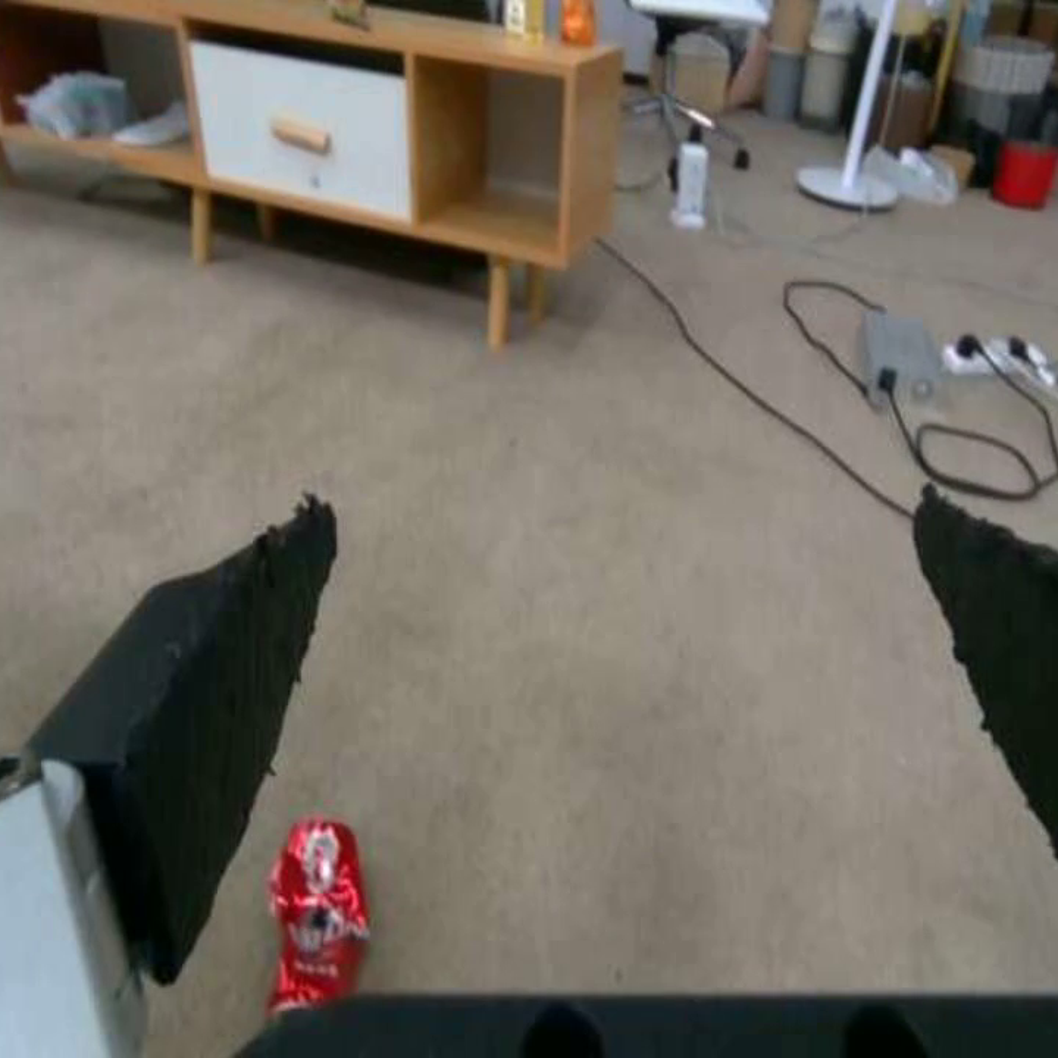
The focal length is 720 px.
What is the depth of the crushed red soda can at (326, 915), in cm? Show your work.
Physical size ≈ 7.0 cm
Opposite edges: (273, 915), (367, 916)
Apparent size = √((367 − 273)² + (916 − 915)²) = 94 px
Distance from the camera = focal length × physical size ÷ apparent size = 720 × 7.0 ÷ 94 = 53.6 cm
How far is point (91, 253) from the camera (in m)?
1.52
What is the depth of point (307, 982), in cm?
50.0
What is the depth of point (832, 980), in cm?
59.0
